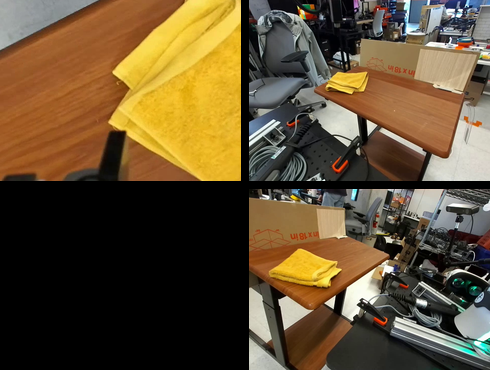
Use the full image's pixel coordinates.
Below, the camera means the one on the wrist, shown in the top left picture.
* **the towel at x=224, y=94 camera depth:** 40.0 cm
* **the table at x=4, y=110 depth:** 41.7 cm
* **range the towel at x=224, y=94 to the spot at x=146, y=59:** 9.3 cm
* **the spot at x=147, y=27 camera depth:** 39.1 cm
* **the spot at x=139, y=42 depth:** 39.6 cm
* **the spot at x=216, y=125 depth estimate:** 41.0 cm
